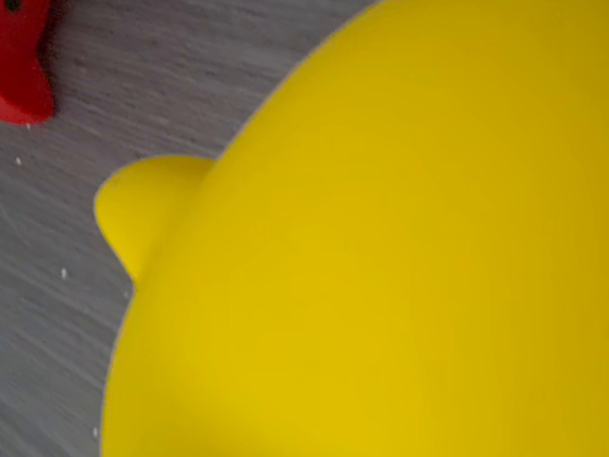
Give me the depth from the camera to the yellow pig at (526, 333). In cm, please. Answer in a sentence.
The distance from the camera to the yellow pig at (526, 333) is 5.9 centimetres.

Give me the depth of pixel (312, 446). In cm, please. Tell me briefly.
The distance from the camera to pixel (312, 446) is 6.6 centimetres.

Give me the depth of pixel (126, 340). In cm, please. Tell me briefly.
The distance from the camera to pixel (126, 340) is 8.7 centimetres.

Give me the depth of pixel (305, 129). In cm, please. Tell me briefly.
The distance from the camera to pixel (305, 129) is 7.4 centimetres.

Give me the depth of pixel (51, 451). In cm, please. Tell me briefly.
The distance from the camera to pixel (51, 451) is 25.4 centimetres.

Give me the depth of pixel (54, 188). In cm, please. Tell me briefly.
The distance from the camera to pixel (54, 188) is 27.2 centimetres.

